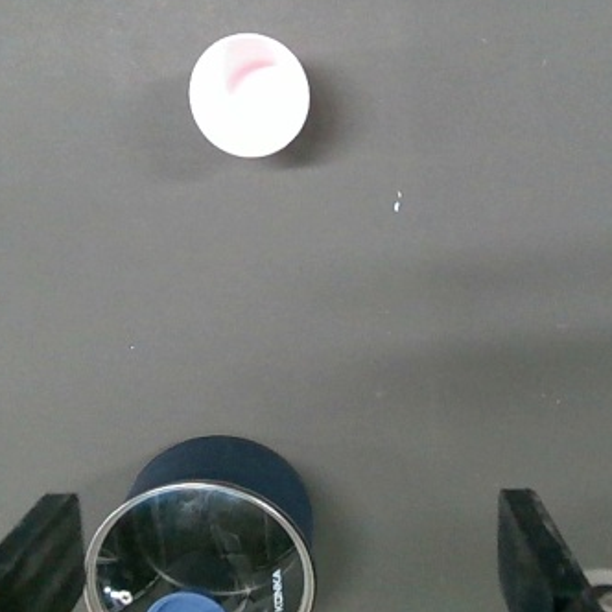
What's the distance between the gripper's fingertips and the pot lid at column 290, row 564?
The gap is 0.410 m.
